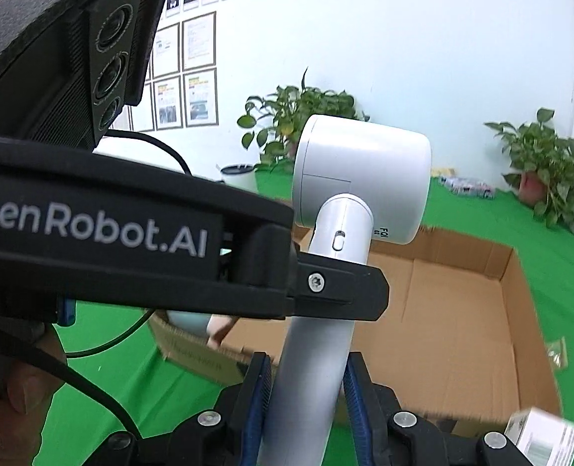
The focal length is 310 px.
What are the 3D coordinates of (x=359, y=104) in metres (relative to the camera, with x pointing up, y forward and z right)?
(0.634, 1.381, 0.337)

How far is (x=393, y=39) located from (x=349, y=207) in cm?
145.6

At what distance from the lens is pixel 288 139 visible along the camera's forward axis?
125.8 centimetres

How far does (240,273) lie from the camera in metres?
0.07

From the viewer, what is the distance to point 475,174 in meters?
1.23

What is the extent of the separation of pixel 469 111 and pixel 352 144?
1.38 m

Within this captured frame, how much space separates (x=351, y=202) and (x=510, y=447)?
0.359 ft

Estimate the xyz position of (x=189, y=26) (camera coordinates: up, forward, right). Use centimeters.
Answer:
(136.0, 159.0, -64.0)

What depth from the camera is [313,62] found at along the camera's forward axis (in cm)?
139.5

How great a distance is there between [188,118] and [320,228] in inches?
79.72

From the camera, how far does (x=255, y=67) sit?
154.4cm

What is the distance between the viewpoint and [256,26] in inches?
56.51

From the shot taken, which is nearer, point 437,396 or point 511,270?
point 437,396

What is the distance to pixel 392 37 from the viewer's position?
1168 mm

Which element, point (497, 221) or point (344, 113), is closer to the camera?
point (497, 221)

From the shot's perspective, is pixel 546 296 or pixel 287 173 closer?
pixel 546 296

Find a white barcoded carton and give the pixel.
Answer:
(541, 448)

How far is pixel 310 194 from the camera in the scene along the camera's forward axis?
135mm
